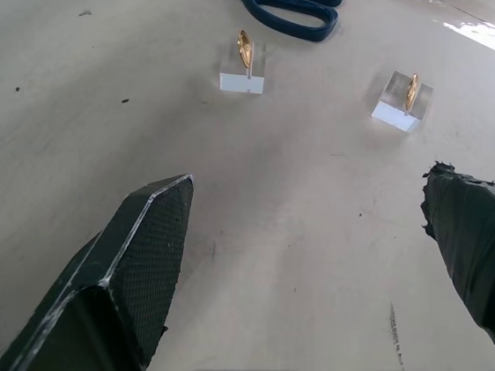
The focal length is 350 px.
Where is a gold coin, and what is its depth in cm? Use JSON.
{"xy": [243, 42], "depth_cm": 22.6}
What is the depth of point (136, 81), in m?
0.219
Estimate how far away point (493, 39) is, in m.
0.297
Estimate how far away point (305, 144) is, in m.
0.213
